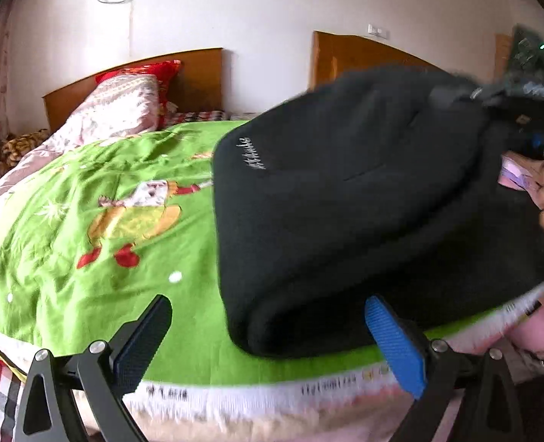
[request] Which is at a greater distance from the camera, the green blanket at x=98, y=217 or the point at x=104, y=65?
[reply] the point at x=104, y=65
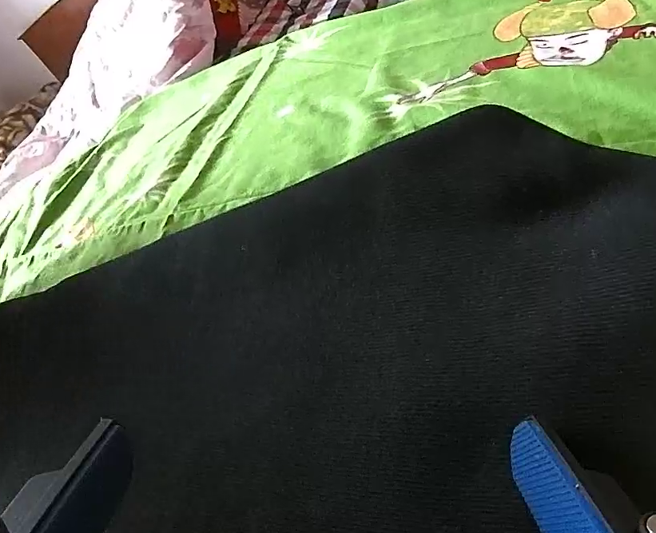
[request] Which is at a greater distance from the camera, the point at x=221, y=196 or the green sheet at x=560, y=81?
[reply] the point at x=221, y=196
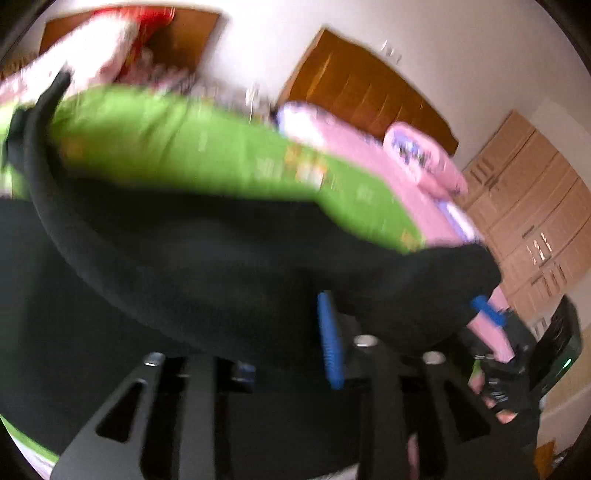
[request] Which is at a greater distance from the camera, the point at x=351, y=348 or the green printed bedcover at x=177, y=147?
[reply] the green printed bedcover at x=177, y=147
